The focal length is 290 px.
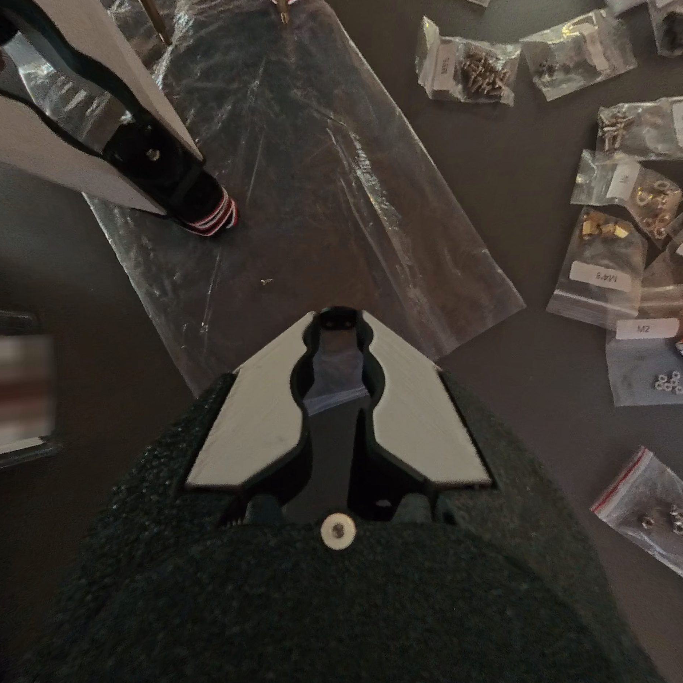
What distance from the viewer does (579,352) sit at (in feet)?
0.507

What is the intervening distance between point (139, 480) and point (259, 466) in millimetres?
26

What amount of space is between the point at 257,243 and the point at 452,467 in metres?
0.145

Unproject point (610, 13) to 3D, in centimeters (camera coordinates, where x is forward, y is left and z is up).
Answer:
(17.5, -16.0, 19.5)

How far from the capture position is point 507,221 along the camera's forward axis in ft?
0.534

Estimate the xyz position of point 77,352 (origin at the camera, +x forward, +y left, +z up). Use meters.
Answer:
(0.154, 0.139, -0.006)

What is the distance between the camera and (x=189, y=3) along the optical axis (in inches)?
6.98

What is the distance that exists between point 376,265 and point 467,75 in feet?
0.414

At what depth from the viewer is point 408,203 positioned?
164 millimetres

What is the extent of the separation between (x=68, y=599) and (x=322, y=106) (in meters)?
0.219

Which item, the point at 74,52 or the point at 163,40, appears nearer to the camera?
the point at 74,52

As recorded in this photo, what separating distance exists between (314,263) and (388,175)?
0.216 feet

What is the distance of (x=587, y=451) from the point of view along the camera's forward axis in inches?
5.86

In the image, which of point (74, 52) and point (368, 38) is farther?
point (368, 38)

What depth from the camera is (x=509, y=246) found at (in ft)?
0.529

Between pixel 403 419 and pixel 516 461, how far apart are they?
0.027 meters

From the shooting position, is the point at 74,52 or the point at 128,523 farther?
the point at 74,52

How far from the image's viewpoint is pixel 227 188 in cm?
16.5

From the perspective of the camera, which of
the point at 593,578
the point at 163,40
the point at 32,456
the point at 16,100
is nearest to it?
the point at 593,578

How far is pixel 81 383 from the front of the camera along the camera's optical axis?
0.152 m

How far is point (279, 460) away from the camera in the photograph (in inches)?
2.66

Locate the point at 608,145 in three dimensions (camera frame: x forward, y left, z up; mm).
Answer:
(163, -148, 109)

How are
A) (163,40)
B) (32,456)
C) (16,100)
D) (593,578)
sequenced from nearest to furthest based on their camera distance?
(593,578) < (16,100) < (32,456) < (163,40)
